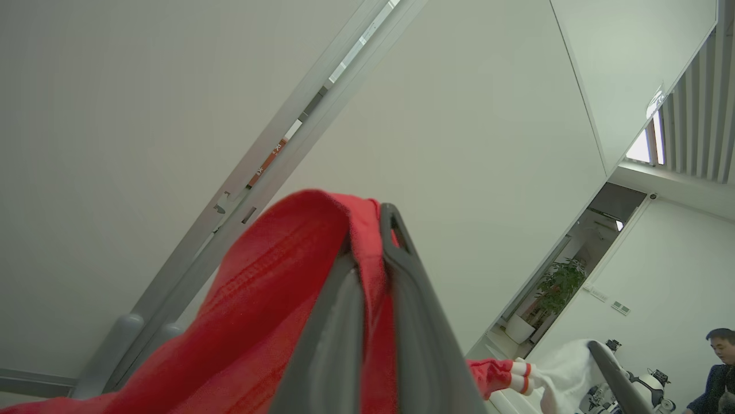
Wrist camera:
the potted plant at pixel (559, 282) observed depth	4.2 meters.
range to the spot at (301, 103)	0.5 meters.
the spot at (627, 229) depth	3.2 meters.
